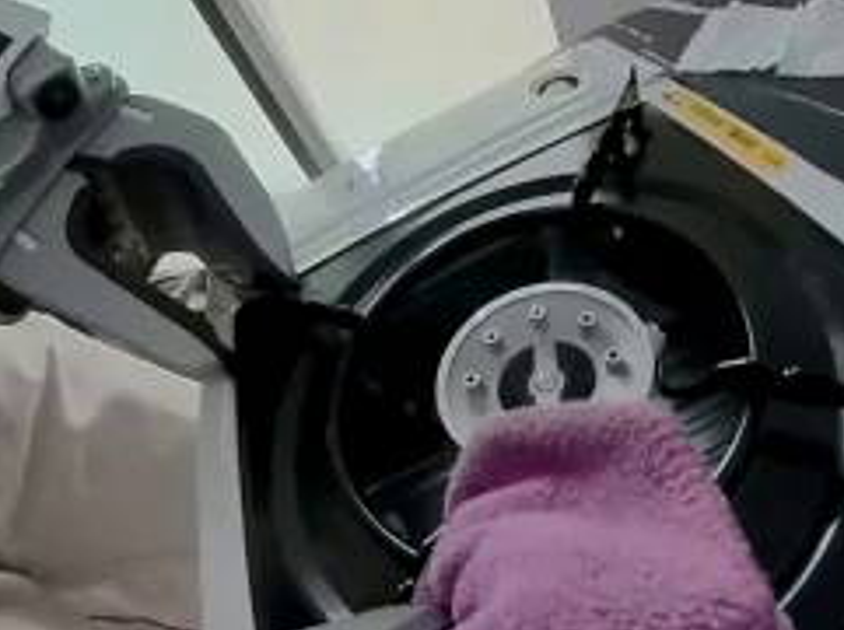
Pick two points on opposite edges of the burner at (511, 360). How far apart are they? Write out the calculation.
Real size ≈ 6.8 cm
Edges: (436, 380), (647, 327)
Size in the image = sqrt((647 - 436)^2 + (380 - 327)^2) = 218 px
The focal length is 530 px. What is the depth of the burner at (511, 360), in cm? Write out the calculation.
Distance from the camera = focal length * real size / size in the image = 530 * 6.8 / 218 = 16.5 cm
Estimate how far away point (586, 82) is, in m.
0.25
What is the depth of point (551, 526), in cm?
8.7
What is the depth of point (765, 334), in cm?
14.1
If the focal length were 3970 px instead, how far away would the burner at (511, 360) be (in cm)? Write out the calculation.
Distance from the camera = focal length * real size / size in the image = 3970 * 6.8 / 218 = 123.8 cm
